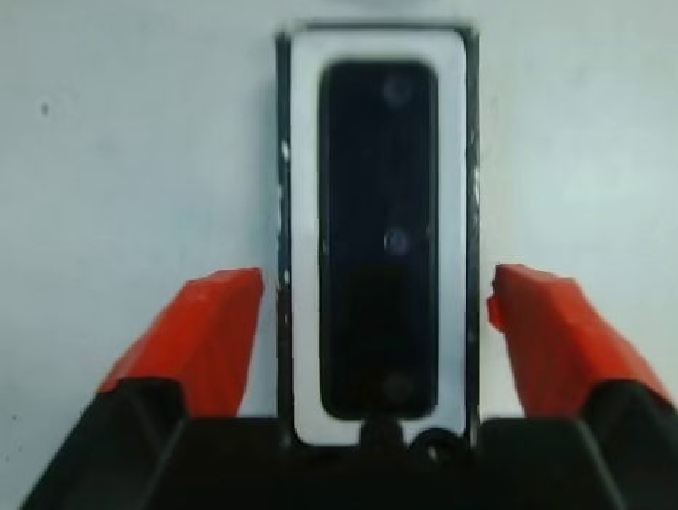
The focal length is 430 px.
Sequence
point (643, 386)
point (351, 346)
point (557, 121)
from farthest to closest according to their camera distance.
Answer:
1. point (557, 121)
2. point (351, 346)
3. point (643, 386)

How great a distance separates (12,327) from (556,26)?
184 mm

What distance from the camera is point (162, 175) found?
0.137 meters

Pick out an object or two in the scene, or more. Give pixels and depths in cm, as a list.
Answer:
- box (300, 229): 11.2 cm

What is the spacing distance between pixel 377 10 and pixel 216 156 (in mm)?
64

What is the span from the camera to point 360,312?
108 millimetres

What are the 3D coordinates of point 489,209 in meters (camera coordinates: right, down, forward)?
(0.045, -0.014, 0.130)

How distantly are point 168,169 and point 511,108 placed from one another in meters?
0.103

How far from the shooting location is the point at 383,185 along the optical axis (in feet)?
0.365

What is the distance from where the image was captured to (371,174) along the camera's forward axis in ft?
0.367

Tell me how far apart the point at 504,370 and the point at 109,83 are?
145 millimetres

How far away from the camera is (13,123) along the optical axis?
14.2cm

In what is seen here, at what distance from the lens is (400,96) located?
113 millimetres

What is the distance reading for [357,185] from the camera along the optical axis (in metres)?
0.112

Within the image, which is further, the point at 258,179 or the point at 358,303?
the point at 258,179

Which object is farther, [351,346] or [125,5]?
[125,5]

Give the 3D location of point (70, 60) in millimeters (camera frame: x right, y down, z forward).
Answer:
(-79, -56, 143)

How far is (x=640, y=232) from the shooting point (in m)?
0.125
